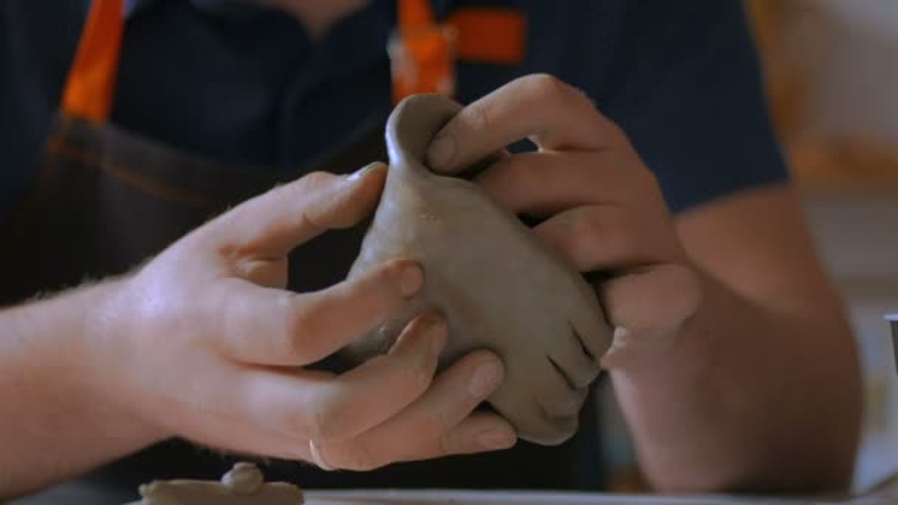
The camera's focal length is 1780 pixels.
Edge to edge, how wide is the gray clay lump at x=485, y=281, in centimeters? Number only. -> 8.2
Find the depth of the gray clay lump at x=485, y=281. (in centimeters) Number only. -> 67.1
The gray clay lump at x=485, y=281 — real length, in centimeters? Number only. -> 13.5
